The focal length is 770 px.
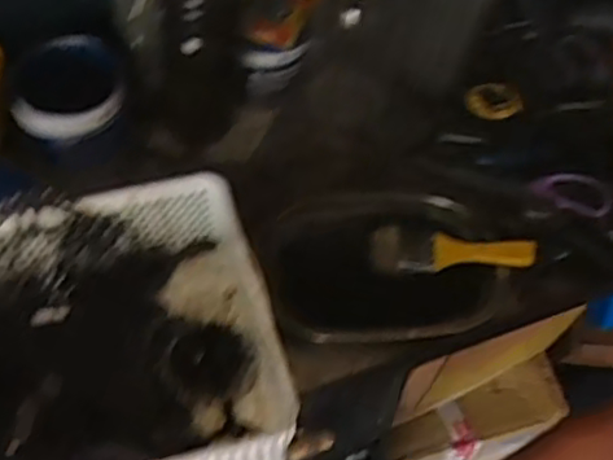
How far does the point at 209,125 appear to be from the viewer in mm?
767

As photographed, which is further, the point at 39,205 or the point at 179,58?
the point at 179,58

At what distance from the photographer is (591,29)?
76.8 cm

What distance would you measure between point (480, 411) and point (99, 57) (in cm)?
68.9

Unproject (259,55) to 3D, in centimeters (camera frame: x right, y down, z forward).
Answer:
(-4.7, -17.5, 76.7)

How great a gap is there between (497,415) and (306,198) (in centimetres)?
51.2

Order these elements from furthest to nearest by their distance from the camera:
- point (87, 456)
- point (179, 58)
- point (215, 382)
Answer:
point (179, 58)
point (215, 382)
point (87, 456)

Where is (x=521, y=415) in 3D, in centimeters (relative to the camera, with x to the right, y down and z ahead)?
(29.1, 25.1, 107.2)

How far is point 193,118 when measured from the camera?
759 mm

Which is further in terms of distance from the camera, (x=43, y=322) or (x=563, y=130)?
(x=563, y=130)

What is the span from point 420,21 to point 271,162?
0.712ft

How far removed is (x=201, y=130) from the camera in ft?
2.54

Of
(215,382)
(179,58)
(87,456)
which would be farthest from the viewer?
(179,58)

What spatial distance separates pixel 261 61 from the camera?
773mm

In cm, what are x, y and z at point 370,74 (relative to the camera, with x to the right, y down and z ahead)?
(6.9, -17.1, 84.7)

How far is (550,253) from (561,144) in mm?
133

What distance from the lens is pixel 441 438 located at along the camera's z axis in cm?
104.8

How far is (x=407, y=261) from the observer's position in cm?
70.0

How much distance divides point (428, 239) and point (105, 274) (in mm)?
291

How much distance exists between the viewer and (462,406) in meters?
1.06

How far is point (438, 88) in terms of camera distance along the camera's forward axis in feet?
2.85

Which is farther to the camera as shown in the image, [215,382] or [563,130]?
[563,130]

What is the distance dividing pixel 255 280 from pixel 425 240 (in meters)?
0.20
